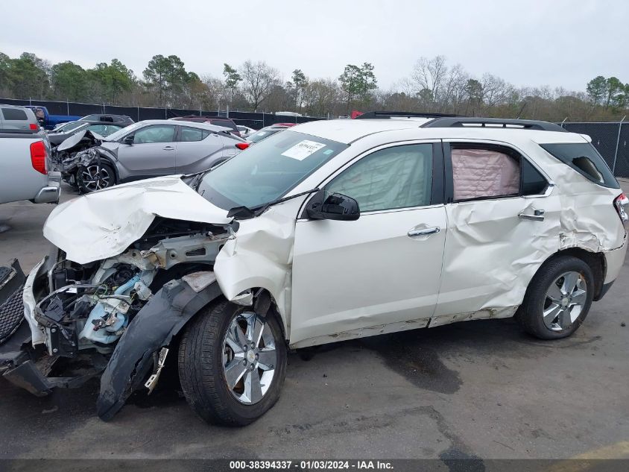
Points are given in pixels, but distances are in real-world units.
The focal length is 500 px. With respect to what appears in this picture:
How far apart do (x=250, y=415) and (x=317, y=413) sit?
1.61 ft

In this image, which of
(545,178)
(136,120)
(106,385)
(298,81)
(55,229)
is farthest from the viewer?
(298,81)

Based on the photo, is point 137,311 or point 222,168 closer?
point 137,311

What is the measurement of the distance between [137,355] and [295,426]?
1079mm

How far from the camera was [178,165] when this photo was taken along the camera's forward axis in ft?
38.9

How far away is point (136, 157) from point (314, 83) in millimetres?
52670

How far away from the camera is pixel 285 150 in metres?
4.10

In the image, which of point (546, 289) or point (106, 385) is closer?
point (106, 385)

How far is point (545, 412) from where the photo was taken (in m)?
3.49

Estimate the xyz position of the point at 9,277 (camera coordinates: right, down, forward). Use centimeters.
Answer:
(-241, 32, 398)

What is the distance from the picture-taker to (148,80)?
2582 inches

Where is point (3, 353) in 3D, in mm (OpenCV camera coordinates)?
(-1897, 713, 3072)

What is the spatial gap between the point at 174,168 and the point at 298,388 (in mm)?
9190

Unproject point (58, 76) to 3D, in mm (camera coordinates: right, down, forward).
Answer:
(-30397, -18941, 59802)

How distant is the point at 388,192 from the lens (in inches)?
144

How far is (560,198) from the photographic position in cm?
427

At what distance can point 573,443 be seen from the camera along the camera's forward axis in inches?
125

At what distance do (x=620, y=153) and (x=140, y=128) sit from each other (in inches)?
727

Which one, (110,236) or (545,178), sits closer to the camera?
(110,236)

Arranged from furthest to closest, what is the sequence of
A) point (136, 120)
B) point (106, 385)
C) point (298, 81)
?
point (298, 81), point (136, 120), point (106, 385)

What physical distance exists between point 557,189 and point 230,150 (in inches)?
373

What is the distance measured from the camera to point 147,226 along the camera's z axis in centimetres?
314

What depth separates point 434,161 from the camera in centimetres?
383
